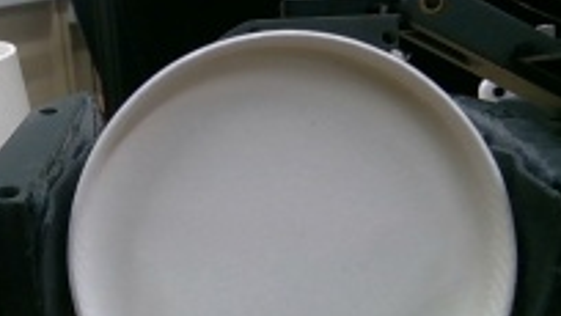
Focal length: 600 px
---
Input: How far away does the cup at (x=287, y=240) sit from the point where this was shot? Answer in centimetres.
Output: 8.9cm
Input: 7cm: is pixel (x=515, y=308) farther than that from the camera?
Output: Yes
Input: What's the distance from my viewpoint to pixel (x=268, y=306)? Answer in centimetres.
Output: 8.8cm
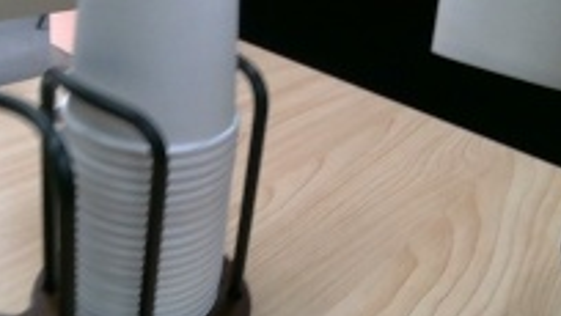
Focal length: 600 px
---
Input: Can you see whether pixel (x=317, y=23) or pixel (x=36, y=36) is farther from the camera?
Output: Pixel (x=36, y=36)
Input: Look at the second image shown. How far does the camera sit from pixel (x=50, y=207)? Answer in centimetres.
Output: 25.8cm
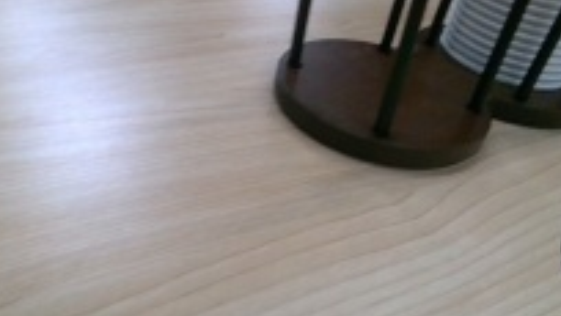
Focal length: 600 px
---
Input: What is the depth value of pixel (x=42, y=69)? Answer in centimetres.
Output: 28.0cm
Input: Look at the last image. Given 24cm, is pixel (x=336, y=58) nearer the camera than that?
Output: No
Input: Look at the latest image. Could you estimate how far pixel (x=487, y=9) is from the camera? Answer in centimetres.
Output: 33.1cm
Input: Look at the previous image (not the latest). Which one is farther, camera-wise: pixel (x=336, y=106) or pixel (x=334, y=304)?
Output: Pixel (x=336, y=106)
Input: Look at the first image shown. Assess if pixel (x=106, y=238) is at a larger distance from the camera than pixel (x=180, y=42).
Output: No
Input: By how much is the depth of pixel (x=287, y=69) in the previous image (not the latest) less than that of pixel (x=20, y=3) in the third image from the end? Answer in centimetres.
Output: 103.1cm
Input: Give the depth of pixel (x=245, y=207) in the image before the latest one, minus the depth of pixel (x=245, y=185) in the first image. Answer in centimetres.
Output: 18.8cm
